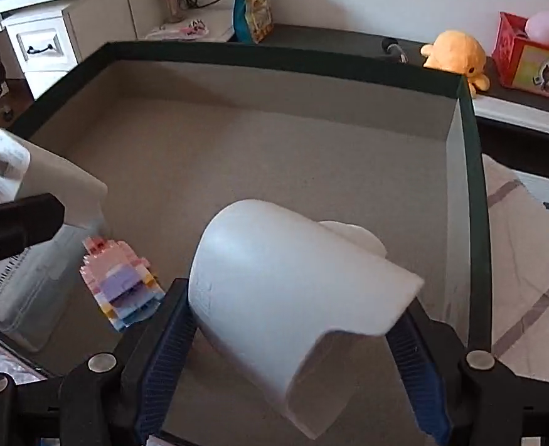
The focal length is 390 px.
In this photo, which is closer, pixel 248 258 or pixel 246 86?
pixel 248 258

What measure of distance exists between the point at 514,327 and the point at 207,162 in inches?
8.20

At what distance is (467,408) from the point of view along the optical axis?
6.4 cm

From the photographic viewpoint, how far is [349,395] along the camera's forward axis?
4.26 inches

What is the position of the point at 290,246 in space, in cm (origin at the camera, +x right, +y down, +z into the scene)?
(0.3, 0.5, 8.7)

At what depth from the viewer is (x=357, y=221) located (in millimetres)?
214

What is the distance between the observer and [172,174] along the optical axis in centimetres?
24.6

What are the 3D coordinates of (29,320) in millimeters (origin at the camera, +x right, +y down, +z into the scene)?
(-120, 50, 158)

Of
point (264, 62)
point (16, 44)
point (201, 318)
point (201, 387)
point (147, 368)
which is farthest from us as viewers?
point (16, 44)

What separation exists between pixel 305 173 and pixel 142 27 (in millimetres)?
1114

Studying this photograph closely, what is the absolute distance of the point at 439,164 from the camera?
23.9cm

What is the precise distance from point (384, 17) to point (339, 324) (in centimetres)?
122.9

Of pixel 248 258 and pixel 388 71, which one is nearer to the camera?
pixel 248 258

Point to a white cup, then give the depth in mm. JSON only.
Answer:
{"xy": [289, 295], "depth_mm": 82}

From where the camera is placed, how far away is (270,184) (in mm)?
236

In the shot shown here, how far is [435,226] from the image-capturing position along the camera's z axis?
0.207 metres

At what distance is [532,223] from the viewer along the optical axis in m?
0.201

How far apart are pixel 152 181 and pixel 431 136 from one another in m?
0.193
